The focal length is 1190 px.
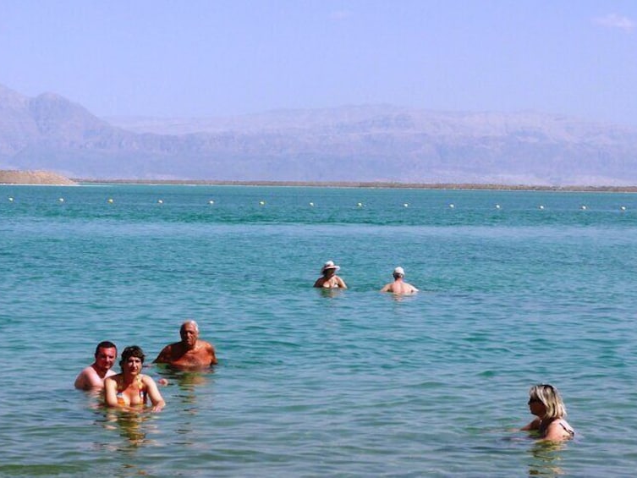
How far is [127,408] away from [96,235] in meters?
49.2

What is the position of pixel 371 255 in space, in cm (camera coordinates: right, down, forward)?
(227, 72, 5044)

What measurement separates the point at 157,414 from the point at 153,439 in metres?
1.33

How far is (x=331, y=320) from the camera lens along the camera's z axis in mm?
26249

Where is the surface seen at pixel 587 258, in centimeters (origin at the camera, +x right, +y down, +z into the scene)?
(1156, 84, 5083)

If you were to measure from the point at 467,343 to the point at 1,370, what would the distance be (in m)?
8.77

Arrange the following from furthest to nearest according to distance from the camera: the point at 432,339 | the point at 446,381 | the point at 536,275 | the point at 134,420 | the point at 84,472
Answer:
the point at 536,275, the point at 432,339, the point at 446,381, the point at 134,420, the point at 84,472

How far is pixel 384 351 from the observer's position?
21940 millimetres

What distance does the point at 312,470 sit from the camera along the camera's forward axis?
13.5 meters

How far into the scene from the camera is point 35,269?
126 ft

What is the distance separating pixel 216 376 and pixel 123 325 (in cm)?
628

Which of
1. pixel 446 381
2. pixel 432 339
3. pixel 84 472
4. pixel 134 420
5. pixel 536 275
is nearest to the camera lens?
pixel 84 472

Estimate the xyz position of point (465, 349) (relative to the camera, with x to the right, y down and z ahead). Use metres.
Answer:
(2.75, 2.07, 22.11)

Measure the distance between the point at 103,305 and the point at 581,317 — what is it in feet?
37.0

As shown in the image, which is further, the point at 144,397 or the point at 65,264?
the point at 65,264

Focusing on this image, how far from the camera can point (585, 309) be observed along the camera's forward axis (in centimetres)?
2956

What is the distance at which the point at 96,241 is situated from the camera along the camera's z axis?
57.9 meters

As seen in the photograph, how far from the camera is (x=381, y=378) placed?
1910cm

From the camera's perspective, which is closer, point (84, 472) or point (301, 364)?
point (84, 472)

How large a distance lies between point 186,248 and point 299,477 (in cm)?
4093

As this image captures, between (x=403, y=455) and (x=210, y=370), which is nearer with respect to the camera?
(x=403, y=455)

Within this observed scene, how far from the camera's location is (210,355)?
64.6ft

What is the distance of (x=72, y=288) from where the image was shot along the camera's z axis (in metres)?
32.2
